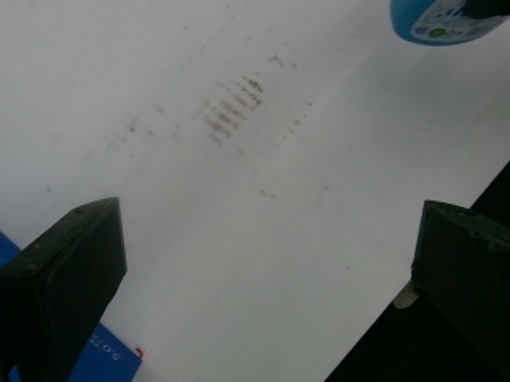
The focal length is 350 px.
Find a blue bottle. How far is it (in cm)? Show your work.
Location: (431, 23)
Edge pixels: (392, 23), (501, 23)
Apparent size = 501 - 392 = 109 px
Physical size ≈ 7.8 cm
Depth = focal length × physical size / apparent size = 350 × 7.8 / 109 = 25.0 cm
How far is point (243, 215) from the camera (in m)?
0.33
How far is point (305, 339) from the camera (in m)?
0.32
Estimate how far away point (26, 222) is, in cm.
31.5
